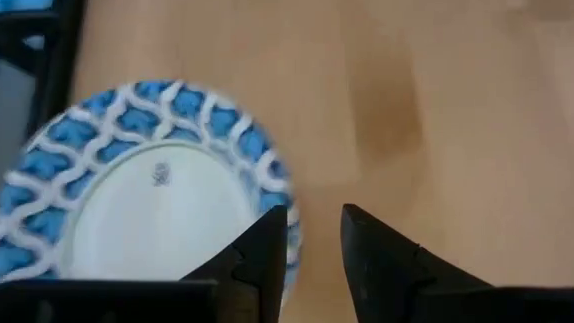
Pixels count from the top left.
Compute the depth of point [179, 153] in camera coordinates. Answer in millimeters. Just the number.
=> 215
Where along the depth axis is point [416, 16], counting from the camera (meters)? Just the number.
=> 0.245
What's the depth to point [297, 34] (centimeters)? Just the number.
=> 25.7
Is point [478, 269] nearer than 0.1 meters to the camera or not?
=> No
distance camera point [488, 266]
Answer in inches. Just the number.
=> 7.5
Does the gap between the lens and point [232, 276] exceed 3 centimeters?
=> Yes
